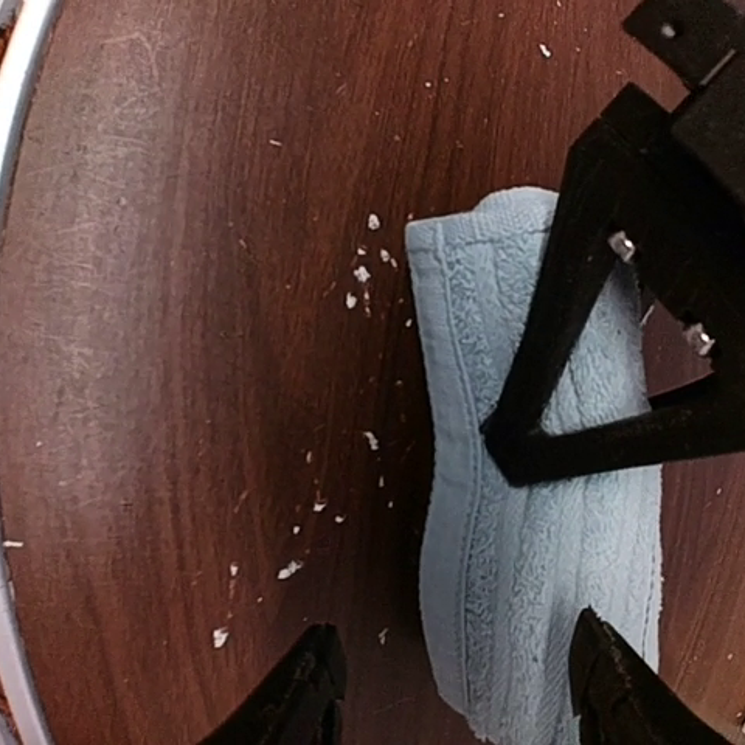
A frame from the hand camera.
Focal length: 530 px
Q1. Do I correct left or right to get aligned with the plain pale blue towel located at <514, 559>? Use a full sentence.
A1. With respect to the fingers, the plain pale blue towel located at <514, 559> is located on the right.

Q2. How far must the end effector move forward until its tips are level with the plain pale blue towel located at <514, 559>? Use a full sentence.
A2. To be level with the plain pale blue towel located at <514, 559>, the gripper must still advance 1.1 in.

